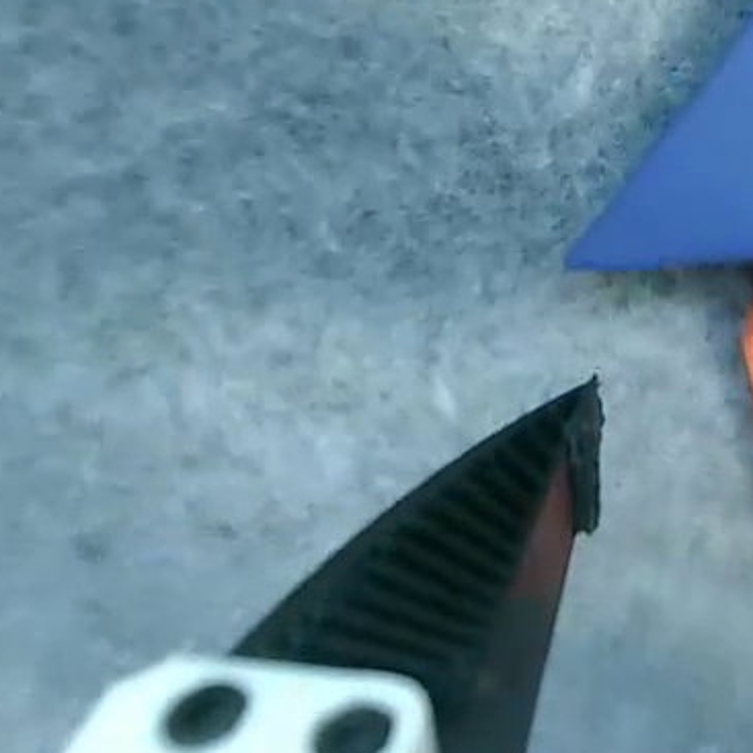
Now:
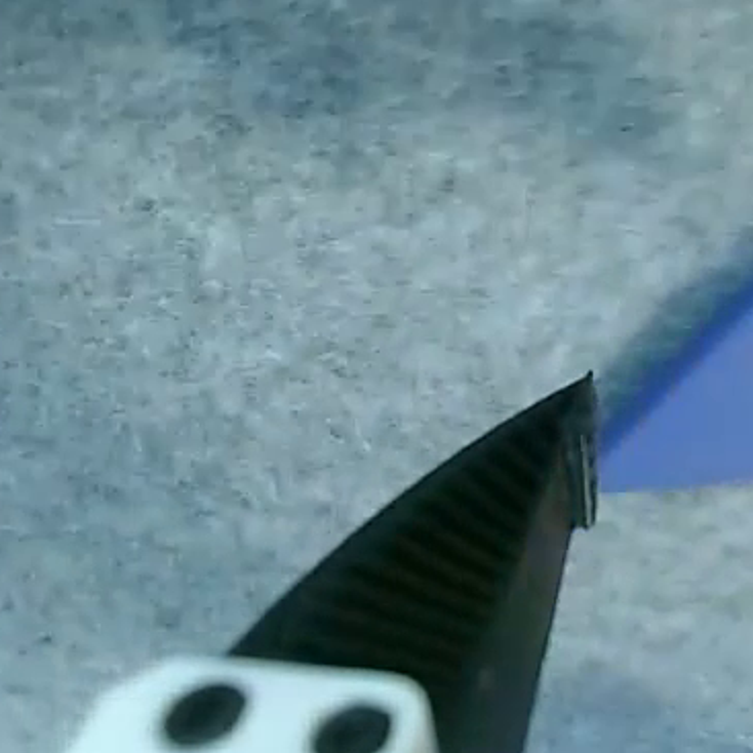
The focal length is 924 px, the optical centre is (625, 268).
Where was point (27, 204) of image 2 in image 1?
out of view
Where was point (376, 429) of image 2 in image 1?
[346, 221]
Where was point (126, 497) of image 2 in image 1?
[33, 347]
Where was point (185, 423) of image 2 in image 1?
[105, 225]
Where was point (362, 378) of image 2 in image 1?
[326, 141]
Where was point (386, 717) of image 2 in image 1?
on the gripper
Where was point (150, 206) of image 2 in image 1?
out of view
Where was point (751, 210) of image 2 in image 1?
out of view
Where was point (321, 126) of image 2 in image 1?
out of view
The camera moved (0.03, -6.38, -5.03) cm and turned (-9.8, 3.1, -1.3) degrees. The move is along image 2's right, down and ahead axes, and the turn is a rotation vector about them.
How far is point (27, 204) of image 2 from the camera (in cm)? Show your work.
Match in image 1: out of view, so can't triangulate
Estimated depth ≈ 16.3 cm
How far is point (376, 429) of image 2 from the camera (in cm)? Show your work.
Match in image 1: (346, 221)
Lens distortion: small
Corrected for the turn = (346, 221) rotated by (9.8, -3.1, 1.3) degrees = (286, 50)
Shift in y = 50 - 429 = -379 px
Pixels from centre = 50 - 268 = -218 px
Depth = (focal length · move down - pixels from centre · move ahead) / shift = (924 · (-6.38) - (-218) · (-5.03)) / (-379) = (-5895.12 - 1096.54) / (-379) = -6991.66 / (-379) = 18.4 cm
